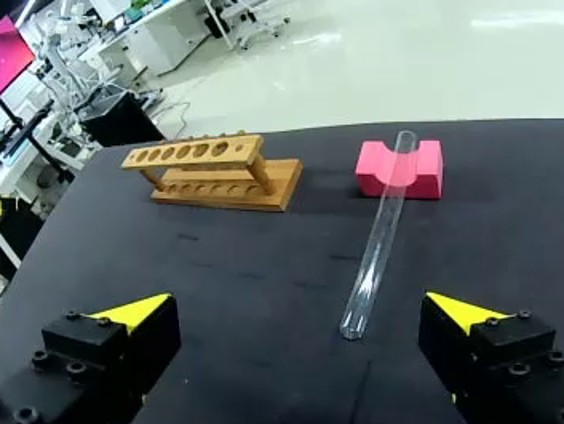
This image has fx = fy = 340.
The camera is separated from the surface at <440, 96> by 153.5 centimetres.
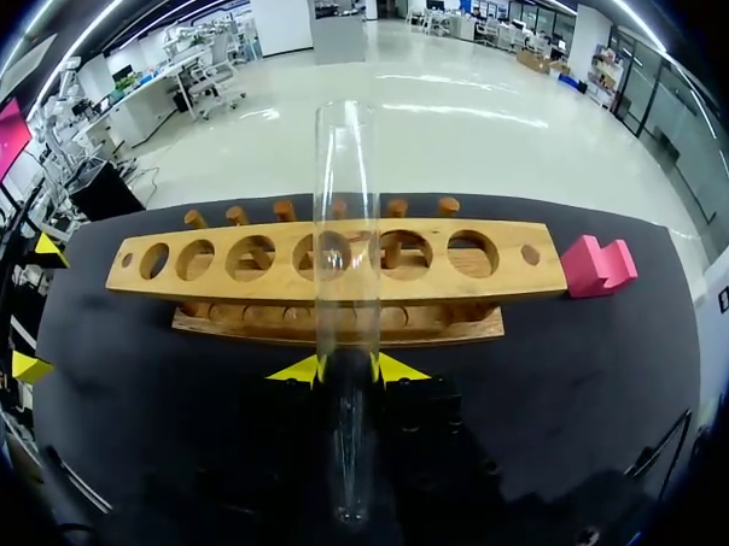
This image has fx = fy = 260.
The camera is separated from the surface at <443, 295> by 8.6 centimetres.
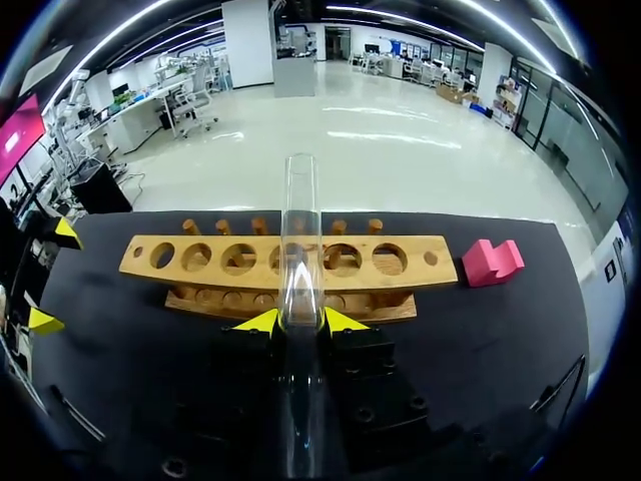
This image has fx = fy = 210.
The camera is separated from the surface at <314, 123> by 228.2 centimetres.
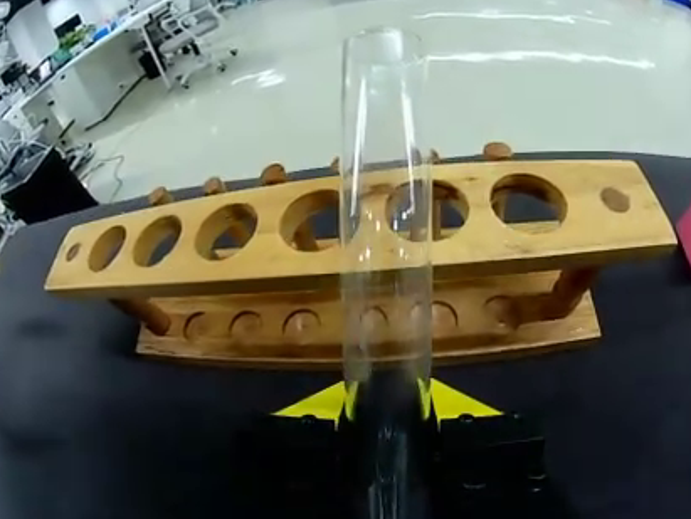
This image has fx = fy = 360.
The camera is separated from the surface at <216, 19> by 219.7 centimetres.
